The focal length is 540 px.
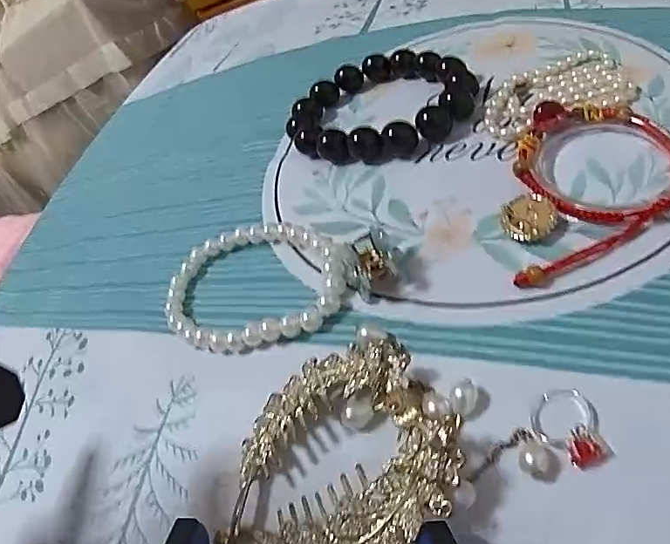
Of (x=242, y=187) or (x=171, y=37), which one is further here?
(x=171, y=37)

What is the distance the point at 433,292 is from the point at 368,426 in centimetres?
4.8

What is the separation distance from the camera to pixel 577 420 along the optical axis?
0.121 metres

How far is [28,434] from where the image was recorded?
212 mm

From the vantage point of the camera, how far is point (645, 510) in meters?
0.100

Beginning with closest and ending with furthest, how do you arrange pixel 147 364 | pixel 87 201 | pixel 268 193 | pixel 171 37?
pixel 147 364
pixel 268 193
pixel 87 201
pixel 171 37

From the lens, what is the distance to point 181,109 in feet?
1.194

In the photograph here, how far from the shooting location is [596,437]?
0.116 m

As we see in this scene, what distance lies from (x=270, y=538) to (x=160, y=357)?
9.5 centimetres

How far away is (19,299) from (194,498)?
0.228 meters

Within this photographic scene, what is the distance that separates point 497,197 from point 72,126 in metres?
1.404

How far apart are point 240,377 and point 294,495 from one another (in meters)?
0.051

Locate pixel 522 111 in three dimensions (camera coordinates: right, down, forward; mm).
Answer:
(76, -70, 207)

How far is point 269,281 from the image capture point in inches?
7.96

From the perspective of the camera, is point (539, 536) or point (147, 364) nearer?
point (539, 536)

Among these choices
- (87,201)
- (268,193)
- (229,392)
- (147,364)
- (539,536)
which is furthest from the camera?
(87,201)

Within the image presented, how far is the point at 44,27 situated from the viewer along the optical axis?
1.041 m

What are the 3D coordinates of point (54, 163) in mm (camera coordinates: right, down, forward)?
(-817, -368, 1430)

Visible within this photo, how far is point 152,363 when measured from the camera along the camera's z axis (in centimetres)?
20.1

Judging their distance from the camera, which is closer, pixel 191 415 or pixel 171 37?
pixel 191 415

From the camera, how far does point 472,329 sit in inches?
5.96

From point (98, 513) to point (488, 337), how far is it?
147mm

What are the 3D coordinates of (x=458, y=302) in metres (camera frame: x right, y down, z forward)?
(0.037, 0.009, 0.159)
